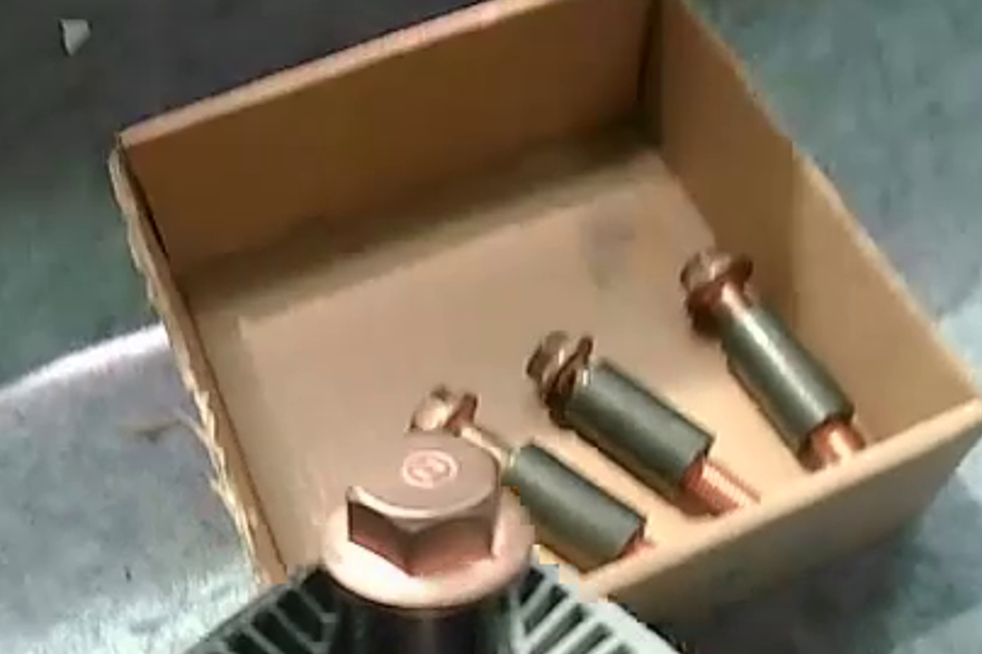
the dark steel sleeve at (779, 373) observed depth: 28 cm
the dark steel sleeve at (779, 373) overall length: 4 cm
